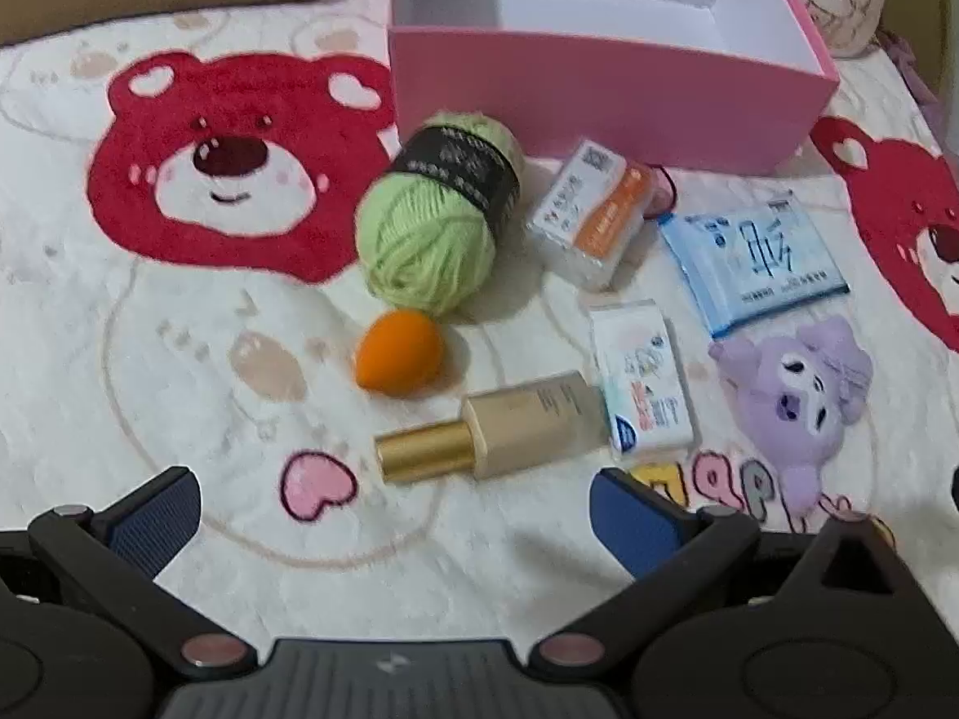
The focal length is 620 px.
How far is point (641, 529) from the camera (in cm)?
11.5
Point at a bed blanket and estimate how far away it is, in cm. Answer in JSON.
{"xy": [57, 351], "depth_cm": 35.1}
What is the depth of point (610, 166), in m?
0.358
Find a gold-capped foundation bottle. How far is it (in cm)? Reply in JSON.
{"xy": [498, 437], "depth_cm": 29.2}
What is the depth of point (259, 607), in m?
0.289
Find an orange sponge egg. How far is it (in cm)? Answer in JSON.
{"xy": [397, 351], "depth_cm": 31.2}
